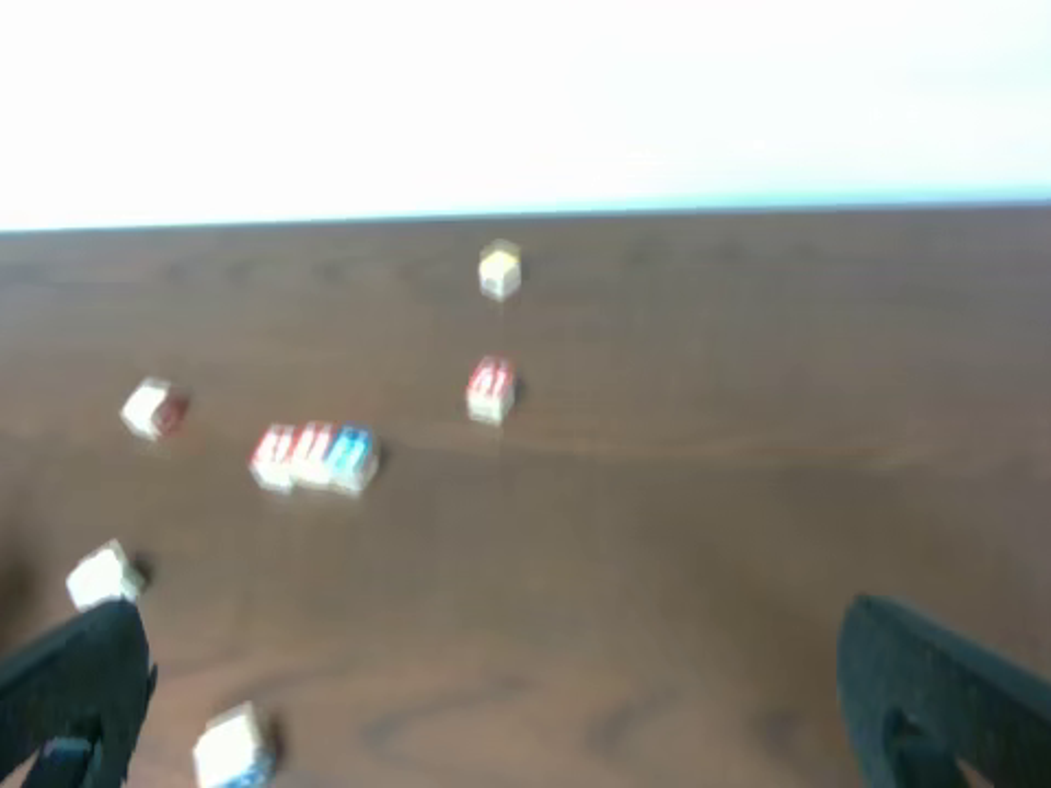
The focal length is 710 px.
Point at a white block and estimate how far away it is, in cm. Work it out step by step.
Position in the image: (498, 272)
Endpoints: (500, 241), (500, 298)
Apparent size = 298 − 241 = 57 px
Real size ≈ 5.8 cm
Depth = focal length × real size ÷ apparent size = 710 × 5.8 ÷ 57 = 72.2 cm
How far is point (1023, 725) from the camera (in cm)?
6.2
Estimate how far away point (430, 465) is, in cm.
57.5
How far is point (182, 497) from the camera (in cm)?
58.5
